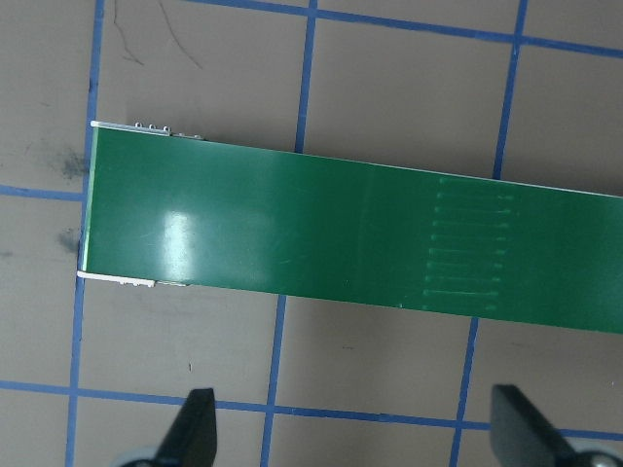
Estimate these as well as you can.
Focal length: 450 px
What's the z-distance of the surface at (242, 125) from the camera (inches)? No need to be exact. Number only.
21
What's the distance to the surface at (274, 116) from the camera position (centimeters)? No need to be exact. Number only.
53
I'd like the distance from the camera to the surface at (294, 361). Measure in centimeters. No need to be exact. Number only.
55
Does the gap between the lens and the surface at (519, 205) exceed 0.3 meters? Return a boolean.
True
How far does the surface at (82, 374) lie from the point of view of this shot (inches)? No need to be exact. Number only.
21
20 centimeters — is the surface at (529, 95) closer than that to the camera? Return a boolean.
False
